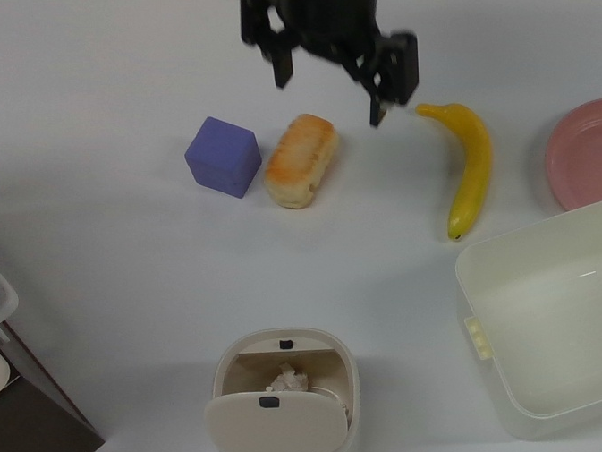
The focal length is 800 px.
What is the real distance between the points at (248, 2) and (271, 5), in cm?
1.8
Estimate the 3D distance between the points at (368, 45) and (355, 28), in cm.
2.4
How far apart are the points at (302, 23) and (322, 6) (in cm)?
2.5
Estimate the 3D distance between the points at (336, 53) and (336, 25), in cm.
4.2
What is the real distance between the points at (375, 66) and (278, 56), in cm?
9.1
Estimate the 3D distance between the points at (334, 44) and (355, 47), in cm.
1.7
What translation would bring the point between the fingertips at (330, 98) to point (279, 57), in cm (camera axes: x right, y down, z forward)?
-4.0, -2.8, -2.9
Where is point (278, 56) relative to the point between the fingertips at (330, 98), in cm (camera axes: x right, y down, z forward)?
-4.1, -2.9, -2.9
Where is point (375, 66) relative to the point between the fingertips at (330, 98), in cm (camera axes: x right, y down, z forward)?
4.3, -1.3, -6.0
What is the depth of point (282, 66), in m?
0.687
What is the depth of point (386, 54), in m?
0.607
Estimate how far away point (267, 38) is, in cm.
66.5
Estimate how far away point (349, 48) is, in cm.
62.1
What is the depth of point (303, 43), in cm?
62.6
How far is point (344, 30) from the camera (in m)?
0.585
